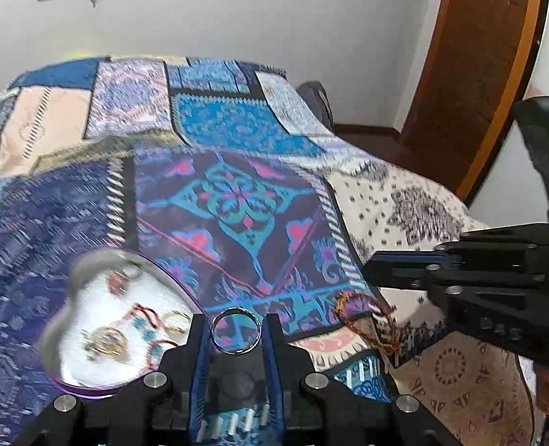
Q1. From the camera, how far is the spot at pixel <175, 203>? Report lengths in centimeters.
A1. 24.6 centimeters.

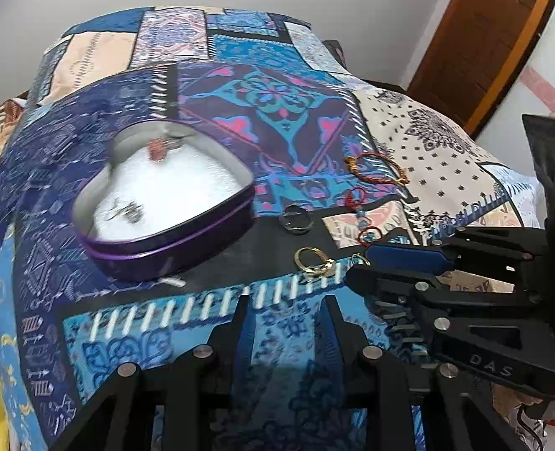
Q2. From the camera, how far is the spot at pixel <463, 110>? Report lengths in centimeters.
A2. 133.6 centimeters.

